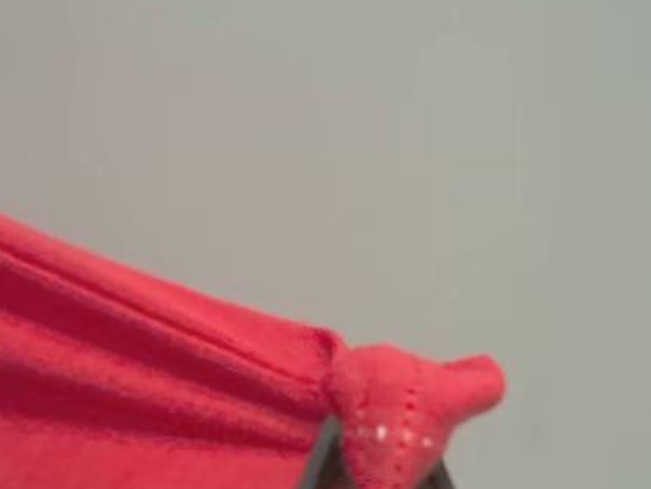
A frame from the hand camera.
From where the picture was taken, the point at [185, 34] is about 0.337 m away.
The depth of the point at [515, 30] is 0.336 m.
The distance between the lens and the point at [552, 306] is 0.341 m.
The point at [341, 69] lies at roughly 0.337 m from the camera.
